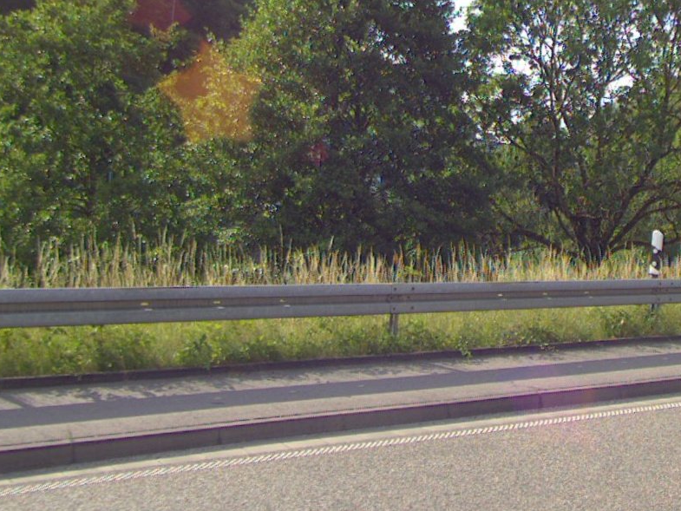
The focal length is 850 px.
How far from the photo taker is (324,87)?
1899cm

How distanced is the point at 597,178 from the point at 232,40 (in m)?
13.0

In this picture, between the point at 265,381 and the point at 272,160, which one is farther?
the point at 272,160

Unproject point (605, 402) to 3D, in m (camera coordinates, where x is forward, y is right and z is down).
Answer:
(7.62, 2.41, 1.28)

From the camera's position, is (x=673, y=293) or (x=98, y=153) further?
(x=98, y=153)

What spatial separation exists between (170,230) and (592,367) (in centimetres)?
1294

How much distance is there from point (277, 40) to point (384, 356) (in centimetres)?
1224

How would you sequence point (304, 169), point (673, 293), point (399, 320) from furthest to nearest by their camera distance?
1. point (304, 169)
2. point (673, 293)
3. point (399, 320)

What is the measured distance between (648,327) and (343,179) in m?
8.61

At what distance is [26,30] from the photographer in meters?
21.1

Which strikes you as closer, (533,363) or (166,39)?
(533,363)

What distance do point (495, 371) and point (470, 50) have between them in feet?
50.2

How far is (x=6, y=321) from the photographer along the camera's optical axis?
7.30 meters

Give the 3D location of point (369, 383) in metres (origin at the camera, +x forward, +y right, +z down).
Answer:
(7.48, 0.26, 1.07)

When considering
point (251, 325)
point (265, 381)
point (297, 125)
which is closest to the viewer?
point (265, 381)

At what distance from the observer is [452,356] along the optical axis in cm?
878

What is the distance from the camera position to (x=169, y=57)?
19591mm

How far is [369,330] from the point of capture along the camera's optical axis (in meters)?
9.03

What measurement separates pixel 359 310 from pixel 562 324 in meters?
2.78

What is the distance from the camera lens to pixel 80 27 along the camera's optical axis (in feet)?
63.5

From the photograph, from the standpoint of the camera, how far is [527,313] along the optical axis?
10.2 metres

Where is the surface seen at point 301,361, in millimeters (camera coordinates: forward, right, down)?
(8379, -361, 984)

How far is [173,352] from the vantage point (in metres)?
7.87
